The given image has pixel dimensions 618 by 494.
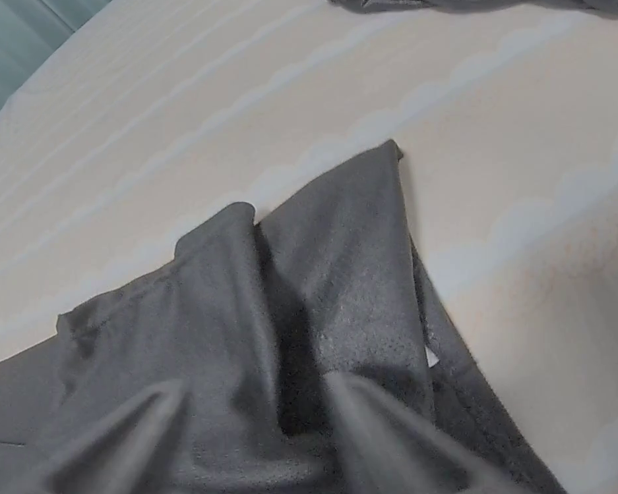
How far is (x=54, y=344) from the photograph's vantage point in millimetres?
191

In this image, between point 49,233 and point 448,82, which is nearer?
point 448,82

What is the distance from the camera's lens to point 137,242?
19.3 cm

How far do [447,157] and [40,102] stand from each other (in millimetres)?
795

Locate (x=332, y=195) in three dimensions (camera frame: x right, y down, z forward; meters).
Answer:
(0.010, -0.020, 0.134)

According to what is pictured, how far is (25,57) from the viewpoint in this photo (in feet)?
3.438

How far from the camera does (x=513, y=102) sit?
5.20 inches

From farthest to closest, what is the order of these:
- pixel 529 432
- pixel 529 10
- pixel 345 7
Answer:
1. pixel 345 7
2. pixel 529 10
3. pixel 529 432

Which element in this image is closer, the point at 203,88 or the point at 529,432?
the point at 529,432

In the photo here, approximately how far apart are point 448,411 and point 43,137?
0.575 m

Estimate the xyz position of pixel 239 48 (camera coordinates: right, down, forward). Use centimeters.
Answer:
(-5.3, -16.1, 24.5)

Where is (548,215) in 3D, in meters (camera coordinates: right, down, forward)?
(0.086, -0.009, 0.111)

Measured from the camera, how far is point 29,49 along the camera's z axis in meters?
1.026

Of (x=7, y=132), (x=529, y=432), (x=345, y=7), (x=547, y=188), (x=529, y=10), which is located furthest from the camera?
(x=7, y=132)

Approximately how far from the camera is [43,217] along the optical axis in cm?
27.2

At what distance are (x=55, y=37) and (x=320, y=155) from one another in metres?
1.618

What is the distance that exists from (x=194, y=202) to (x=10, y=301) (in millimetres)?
222

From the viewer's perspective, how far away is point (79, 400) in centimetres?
15.9

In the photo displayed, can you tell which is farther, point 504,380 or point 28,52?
point 28,52

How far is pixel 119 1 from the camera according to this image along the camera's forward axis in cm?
69.6

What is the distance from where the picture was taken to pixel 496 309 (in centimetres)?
10.8

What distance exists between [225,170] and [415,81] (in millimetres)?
113

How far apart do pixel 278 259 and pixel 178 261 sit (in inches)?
2.40
